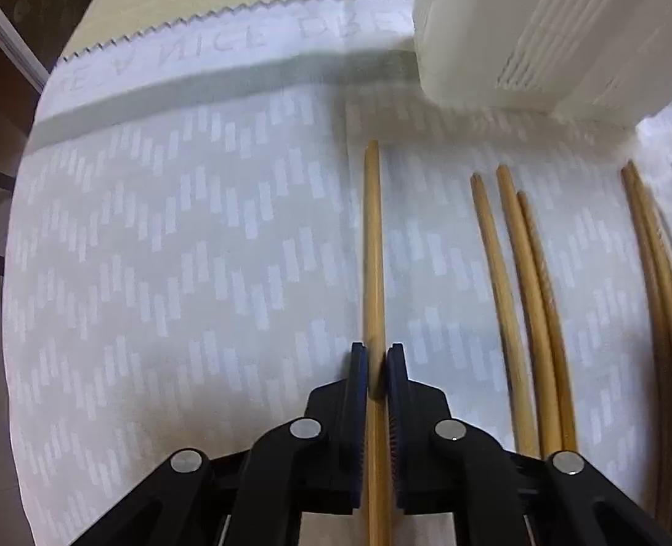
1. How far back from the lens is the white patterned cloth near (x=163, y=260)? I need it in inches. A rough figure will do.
6 inches
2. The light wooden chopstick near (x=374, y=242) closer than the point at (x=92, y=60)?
yes
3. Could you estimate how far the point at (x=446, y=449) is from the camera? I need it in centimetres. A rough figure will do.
7 centimetres
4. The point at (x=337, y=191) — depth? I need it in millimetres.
146 millimetres
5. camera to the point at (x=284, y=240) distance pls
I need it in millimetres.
143 millimetres
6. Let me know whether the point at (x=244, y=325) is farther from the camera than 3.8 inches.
yes
